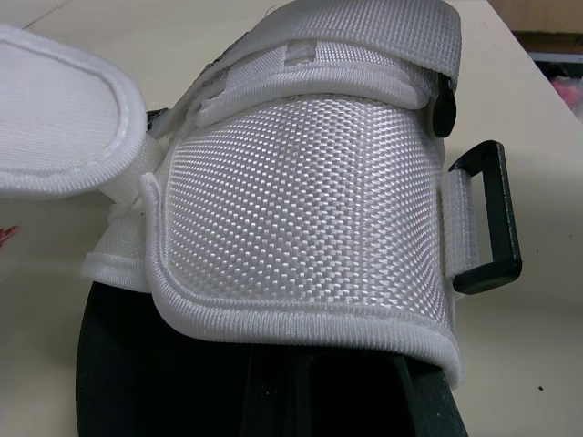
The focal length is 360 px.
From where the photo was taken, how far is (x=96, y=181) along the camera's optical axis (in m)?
0.082

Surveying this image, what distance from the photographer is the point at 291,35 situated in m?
0.089

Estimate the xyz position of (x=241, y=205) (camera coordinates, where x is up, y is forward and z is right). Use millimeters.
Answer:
(3, 72, -10)

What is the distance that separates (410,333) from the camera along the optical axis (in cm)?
6.0

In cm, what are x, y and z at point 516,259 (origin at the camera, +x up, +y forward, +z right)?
(-0.9, 7.4, 4.7)

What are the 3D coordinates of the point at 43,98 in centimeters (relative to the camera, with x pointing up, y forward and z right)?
(2.7, 8.1, -5.6)

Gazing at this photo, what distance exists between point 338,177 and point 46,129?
0.215 ft

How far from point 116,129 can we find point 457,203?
0.280ft

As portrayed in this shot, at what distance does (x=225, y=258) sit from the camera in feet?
0.209

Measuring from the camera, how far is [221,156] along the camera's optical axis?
0.083 meters

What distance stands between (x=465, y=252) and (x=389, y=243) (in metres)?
0.028

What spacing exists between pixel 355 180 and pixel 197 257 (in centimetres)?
3.4

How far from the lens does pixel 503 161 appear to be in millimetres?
86

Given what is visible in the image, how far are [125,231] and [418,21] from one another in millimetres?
86

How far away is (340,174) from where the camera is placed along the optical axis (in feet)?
0.228

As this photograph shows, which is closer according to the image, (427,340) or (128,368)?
(427,340)

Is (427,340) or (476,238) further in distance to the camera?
(476,238)

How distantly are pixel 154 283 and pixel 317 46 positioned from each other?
0.064 meters

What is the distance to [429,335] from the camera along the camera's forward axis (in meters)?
0.062

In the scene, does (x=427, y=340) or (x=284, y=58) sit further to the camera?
(x=284, y=58)

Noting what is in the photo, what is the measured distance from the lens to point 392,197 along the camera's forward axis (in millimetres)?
71
